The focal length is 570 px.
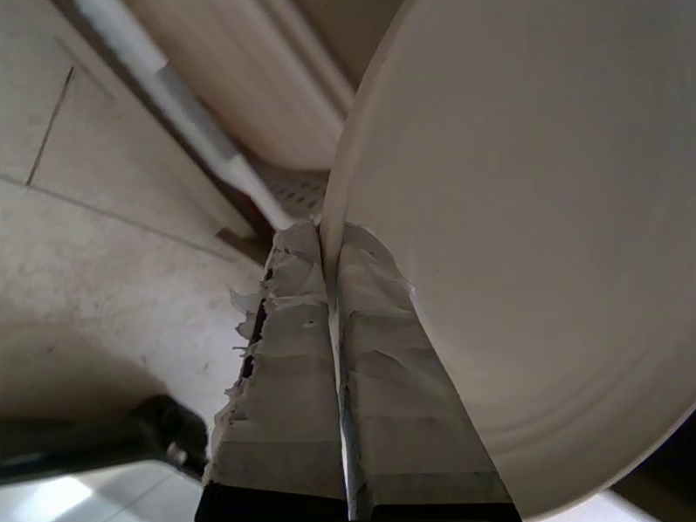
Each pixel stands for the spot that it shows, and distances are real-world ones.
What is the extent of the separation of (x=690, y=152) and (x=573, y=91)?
2.19 inches

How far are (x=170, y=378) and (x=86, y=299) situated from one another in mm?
159

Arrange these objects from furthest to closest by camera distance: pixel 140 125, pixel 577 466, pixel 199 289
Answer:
pixel 199 289 > pixel 140 125 > pixel 577 466

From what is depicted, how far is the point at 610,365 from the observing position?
0.735 ft

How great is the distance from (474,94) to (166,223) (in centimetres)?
56.2

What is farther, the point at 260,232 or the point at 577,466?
the point at 260,232

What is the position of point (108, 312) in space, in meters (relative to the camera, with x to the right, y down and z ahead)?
(-0.291, 0.062, 0.656)

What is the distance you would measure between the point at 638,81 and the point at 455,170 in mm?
71

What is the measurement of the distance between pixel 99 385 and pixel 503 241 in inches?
24.12

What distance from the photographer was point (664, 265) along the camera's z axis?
22.7cm

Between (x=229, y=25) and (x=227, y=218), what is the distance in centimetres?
31.9

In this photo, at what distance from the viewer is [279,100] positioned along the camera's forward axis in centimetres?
34.7

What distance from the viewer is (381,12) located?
313 millimetres

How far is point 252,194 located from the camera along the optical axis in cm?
43.1

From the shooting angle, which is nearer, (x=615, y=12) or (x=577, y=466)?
(x=615, y=12)

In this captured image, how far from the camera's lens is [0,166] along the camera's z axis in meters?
0.55

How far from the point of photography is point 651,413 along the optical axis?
0.710 ft

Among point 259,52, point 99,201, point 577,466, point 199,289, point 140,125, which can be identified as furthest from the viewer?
point 199,289

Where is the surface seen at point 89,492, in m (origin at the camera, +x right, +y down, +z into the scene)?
(-0.214, 0.192, 0.439)

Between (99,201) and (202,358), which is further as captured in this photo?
(202,358)

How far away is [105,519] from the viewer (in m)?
0.45

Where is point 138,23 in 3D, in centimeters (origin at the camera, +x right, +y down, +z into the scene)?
(-14.4, -16.3, 37.8)

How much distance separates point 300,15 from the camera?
0.29 meters
